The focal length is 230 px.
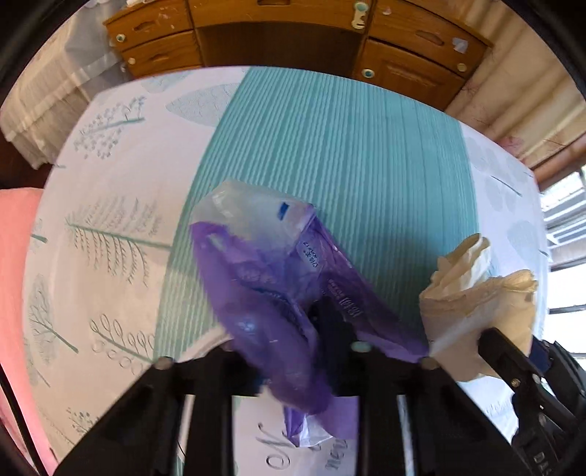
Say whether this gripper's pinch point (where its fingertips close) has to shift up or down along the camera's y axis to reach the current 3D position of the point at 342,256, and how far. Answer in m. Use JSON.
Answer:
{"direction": "up", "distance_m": 0.030}

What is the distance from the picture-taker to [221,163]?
130 millimetres

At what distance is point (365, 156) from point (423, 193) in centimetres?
4.7

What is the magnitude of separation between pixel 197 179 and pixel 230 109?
0.061m

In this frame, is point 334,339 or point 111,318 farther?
point 111,318

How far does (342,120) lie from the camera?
0.454 ft

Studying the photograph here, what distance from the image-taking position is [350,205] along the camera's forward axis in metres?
0.127

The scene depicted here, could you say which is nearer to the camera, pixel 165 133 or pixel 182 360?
pixel 182 360

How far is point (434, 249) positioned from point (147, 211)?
7.35 inches

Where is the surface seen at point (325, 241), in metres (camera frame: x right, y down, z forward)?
(0.017, -0.003, 0.117)

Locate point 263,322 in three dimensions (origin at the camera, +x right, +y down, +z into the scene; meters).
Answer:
(-0.011, 0.030, 0.085)

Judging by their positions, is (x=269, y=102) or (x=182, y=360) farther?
(x=269, y=102)

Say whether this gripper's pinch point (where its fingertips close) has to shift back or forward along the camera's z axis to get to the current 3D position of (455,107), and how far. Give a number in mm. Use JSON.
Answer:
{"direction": "forward", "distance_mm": 317}

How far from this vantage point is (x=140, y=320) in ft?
0.367

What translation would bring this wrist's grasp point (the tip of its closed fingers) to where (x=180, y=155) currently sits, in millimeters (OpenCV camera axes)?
(-76, -97, 0)

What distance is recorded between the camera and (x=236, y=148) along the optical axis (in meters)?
0.132

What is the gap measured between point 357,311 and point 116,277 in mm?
152

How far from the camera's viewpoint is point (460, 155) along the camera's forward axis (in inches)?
5.47

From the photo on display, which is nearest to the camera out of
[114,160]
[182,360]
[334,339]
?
[334,339]

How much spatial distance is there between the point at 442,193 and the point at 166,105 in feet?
0.748

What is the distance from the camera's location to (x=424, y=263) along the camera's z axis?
0.403 feet

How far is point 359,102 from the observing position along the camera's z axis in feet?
0.467

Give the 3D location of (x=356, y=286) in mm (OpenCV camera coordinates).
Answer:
(34, 21, 116)

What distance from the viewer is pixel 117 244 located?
119 mm

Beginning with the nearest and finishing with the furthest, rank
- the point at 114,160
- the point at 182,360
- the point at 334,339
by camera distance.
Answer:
the point at 334,339, the point at 182,360, the point at 114,160

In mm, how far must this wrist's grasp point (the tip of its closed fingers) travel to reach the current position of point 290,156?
90
